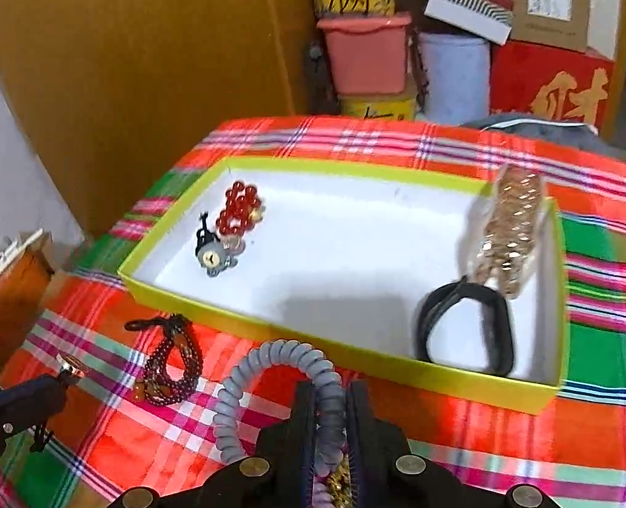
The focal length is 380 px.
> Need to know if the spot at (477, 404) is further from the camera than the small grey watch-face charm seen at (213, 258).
nope
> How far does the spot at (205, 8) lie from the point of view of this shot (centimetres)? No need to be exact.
58 centimetres
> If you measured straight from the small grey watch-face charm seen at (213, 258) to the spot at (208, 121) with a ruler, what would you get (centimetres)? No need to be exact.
62 centimetres
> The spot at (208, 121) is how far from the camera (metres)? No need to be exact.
0.77 metres
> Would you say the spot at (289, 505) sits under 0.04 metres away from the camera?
nope
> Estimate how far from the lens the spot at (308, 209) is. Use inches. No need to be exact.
12 inches
